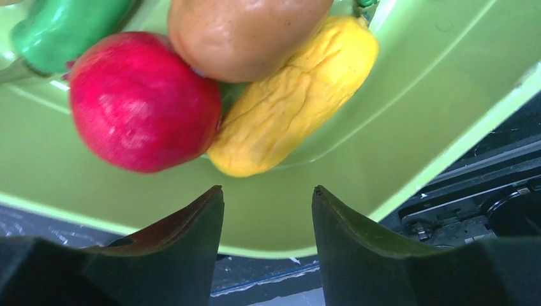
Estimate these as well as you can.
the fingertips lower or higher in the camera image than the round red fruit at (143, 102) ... lower
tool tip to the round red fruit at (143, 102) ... 74 mm
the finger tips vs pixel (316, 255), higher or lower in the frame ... higher
